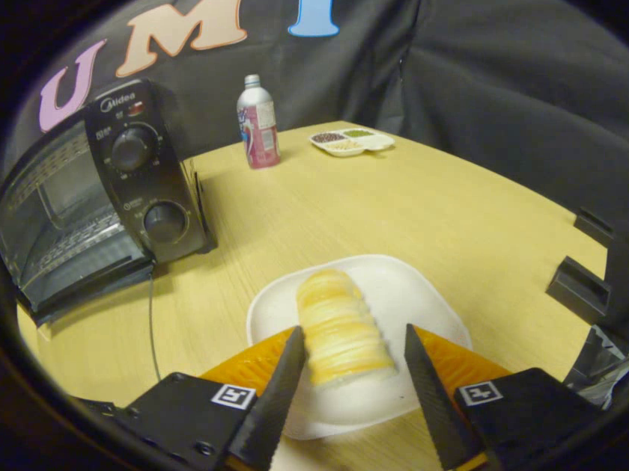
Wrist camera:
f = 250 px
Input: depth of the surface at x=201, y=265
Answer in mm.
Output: Approx. 239mm
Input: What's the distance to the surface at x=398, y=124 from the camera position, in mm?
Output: Approx. 804mm
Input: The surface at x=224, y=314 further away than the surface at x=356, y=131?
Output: No
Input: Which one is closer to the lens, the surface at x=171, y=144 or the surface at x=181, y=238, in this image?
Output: The surface at x=171, y=144
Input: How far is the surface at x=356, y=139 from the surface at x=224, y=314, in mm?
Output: Approx. 449mm
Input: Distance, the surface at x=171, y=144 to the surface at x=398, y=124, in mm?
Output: Approx. 868mm
